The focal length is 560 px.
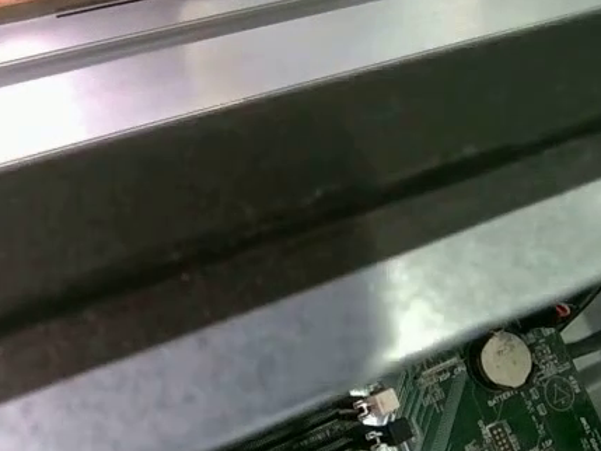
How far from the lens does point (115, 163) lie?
1.21 inches

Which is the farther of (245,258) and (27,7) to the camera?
(27,7)

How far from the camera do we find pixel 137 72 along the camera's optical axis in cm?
22.0

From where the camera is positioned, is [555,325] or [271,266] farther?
[555,325]

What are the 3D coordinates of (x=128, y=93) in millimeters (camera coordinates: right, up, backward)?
(-68, 52, -216)

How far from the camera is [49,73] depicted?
0.688ft

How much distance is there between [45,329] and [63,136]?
0.639ft

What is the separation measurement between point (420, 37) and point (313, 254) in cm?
25.2

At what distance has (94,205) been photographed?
0.097 feet

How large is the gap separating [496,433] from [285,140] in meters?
0.193

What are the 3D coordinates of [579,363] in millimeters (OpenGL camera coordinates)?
(113, -57, -235)

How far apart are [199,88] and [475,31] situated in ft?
0.445

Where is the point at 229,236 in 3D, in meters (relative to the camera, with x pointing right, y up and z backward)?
(-0.004, -0.001, -0.032)

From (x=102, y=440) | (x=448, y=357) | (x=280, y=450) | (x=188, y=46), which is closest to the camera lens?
(x=102, y=440)

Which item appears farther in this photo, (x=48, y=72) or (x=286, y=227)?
(x=48, y=72)

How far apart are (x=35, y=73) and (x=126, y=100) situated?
3.6 cm

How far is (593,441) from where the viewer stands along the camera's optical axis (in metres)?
0.207

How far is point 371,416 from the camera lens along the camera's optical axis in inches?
6.82

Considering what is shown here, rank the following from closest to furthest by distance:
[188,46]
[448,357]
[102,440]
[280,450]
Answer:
[102,440]
[280,450]
[448,357]
[188,46]

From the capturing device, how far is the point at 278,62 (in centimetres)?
24.0

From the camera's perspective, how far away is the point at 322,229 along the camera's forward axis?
1.37 inches

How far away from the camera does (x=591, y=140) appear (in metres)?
0.043
